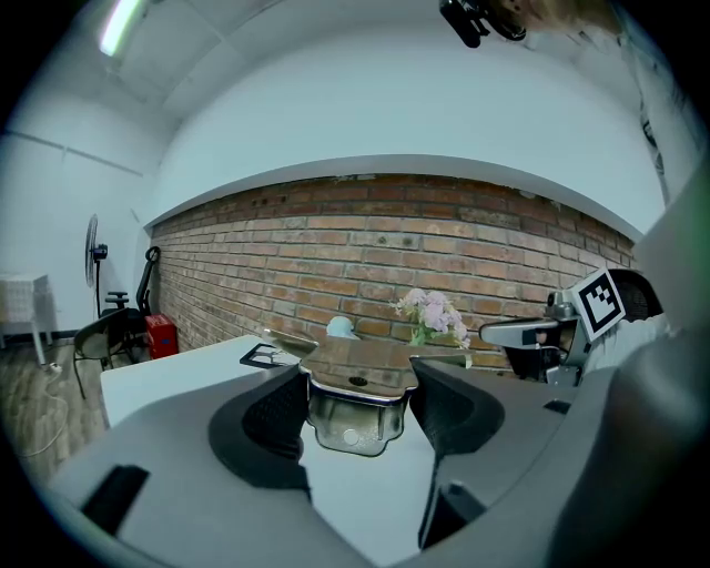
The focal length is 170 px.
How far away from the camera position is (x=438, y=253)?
1.647 feet

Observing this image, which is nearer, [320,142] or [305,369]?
[305,369]

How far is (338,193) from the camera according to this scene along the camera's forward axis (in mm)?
597

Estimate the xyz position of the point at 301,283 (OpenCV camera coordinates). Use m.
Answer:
(-0.210, 0.003, 0.627)

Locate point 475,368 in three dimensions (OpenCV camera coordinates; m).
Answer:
(0.397, 0.287, 0.453)

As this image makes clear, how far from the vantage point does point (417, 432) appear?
0.274 meters

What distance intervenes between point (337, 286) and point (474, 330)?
48.0 centimetres

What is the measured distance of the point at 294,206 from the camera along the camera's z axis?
2.132 ft

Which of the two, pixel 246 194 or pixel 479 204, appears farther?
pixel 246 194

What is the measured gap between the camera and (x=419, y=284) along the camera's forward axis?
51.5cm

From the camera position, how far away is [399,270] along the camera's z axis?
53.3 centimetres

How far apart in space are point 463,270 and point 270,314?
75.2cm

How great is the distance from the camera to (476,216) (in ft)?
1.536

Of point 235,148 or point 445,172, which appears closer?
point 445,172

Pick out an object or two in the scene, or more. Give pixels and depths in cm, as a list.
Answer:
- clip (356, 373): 7.2 cm

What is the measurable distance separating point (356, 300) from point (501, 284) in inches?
19.27

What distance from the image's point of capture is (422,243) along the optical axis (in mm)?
517

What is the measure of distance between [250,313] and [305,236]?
0.443 m
